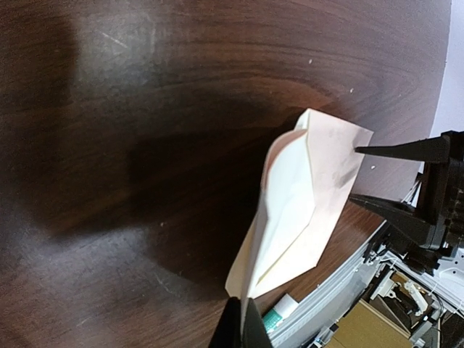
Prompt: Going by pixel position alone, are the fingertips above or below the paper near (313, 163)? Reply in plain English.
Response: In the photo, the fingertips are below the paper near (313, 163).

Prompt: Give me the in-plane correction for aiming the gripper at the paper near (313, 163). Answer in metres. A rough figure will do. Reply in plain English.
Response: 0.05m right and 0.03m up, roughly.

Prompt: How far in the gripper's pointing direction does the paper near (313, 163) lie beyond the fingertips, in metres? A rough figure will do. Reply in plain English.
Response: It's 0.09m.

